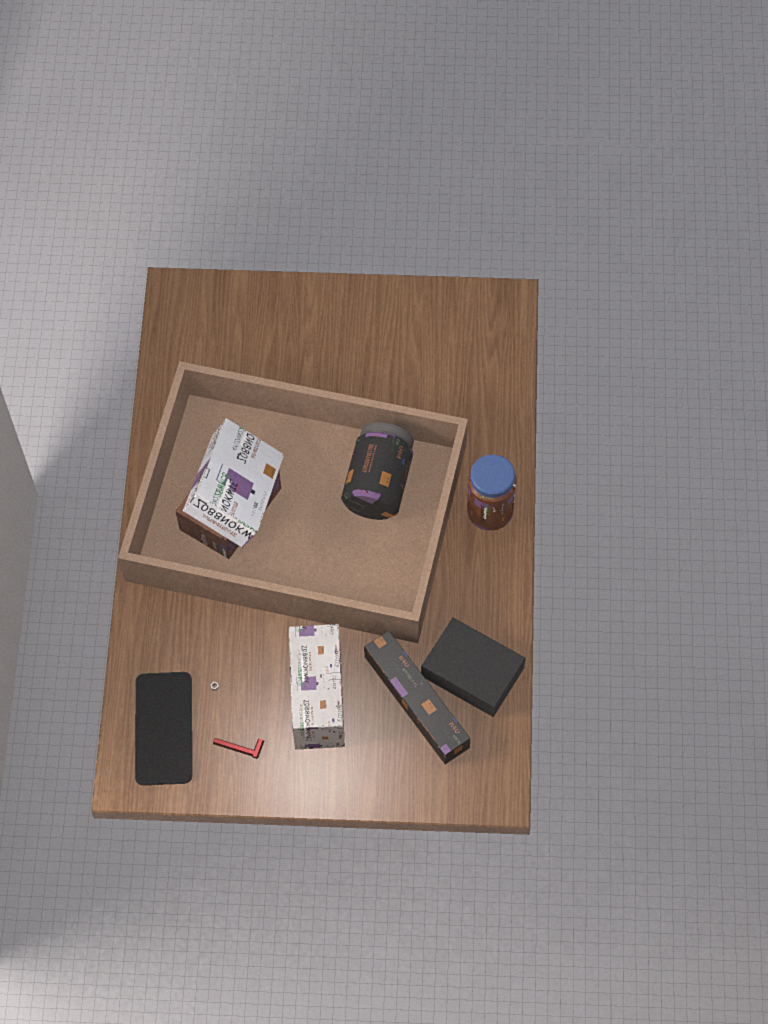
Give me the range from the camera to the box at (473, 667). 2.82 meters.
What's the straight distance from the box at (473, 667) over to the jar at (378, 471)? 0.29 meters.
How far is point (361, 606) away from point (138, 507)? 0.33 meters.
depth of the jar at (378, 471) 2.89 meters.
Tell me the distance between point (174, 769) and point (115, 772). 0.08 meters.
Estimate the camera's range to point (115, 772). 2.80 meters.
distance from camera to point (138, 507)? 2.88 meters.
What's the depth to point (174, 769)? 2.79 meters.
